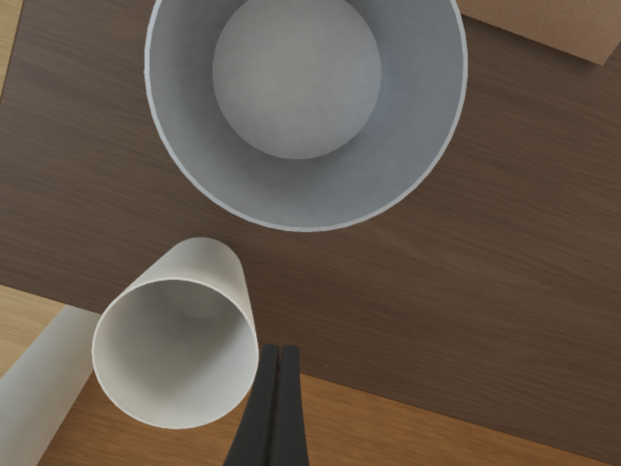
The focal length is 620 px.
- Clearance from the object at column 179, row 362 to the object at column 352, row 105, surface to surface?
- Approx. 0.037 metres.
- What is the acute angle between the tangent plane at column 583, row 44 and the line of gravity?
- Approx. 59°.
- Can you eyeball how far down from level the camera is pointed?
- Approx. 75°.
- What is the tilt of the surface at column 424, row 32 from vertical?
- Approx. 9°.
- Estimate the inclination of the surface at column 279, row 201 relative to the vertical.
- Approx. 9°.
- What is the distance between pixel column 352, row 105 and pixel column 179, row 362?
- Approx. 0.199 metres.
